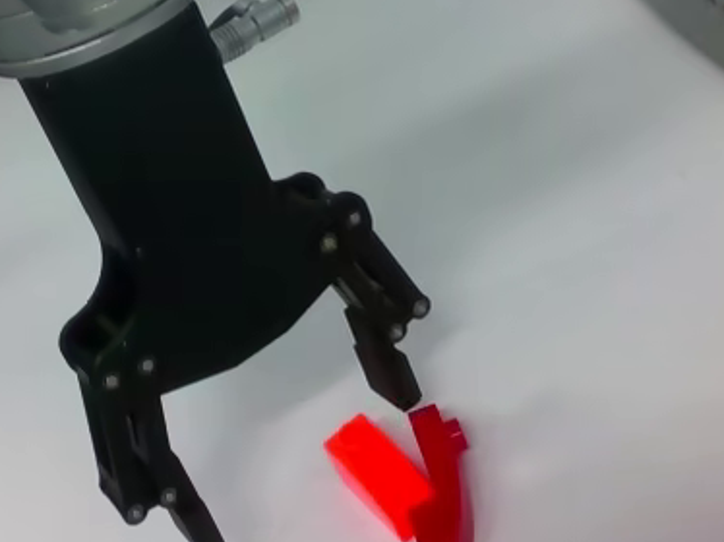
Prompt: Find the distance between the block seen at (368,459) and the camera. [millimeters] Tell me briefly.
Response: The estimated depth of the block seen at (368,459) from the camera is 342 mm.

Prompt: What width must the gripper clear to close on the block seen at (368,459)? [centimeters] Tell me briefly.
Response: The true width of the block seen at (368,459) is 1.7 cm.

